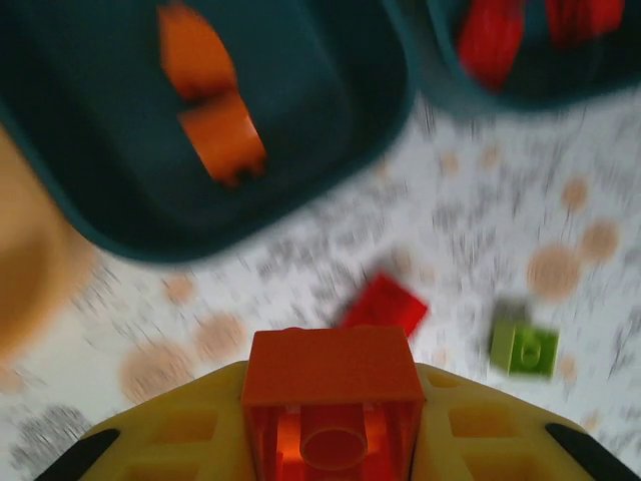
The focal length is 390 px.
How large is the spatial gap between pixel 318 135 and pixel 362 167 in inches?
2.66

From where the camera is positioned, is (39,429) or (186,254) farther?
(39,429)

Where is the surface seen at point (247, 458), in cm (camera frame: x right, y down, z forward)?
(-1.2, 3.5, 6.2)

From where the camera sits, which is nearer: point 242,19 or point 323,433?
point 323,433

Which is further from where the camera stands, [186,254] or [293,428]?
[186,254]

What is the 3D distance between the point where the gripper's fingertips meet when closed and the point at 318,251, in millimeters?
145

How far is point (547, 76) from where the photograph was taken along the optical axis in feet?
0.817

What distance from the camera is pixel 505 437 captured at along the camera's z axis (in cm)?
6.2

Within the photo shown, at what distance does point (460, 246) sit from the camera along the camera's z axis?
0.250m

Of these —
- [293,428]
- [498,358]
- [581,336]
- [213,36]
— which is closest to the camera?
[293,428]

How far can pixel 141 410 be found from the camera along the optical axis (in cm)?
6.9

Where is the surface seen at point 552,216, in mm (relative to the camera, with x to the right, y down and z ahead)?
(153, -16, 259)

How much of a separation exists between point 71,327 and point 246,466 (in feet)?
0.665

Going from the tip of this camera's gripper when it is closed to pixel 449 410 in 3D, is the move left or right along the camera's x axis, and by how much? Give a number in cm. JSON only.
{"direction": "right", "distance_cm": 2.0}

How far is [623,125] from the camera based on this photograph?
26.3cm

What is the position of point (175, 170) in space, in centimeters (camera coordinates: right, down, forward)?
(-8.3, -3.9, 21.7)

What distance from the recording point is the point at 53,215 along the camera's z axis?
20.8cm

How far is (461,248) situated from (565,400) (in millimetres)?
134

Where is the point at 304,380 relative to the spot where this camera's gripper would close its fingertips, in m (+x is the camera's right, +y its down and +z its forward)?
(-0.005, -0.009, -0.023)

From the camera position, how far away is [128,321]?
22.1cm

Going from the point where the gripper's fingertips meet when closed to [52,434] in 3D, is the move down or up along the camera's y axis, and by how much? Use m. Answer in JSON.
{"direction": "down", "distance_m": 0.075}

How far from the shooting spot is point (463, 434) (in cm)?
6.9

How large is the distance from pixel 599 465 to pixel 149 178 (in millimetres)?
220

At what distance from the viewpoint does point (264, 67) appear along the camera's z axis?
0.222 meters

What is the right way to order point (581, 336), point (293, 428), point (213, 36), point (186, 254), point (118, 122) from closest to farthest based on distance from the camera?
point (293, 428) < point (186, 254) < point (213, 36) < point (118, 122) < point (581, 336)

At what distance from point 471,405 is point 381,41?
0.558ft

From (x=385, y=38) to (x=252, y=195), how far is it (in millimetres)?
106
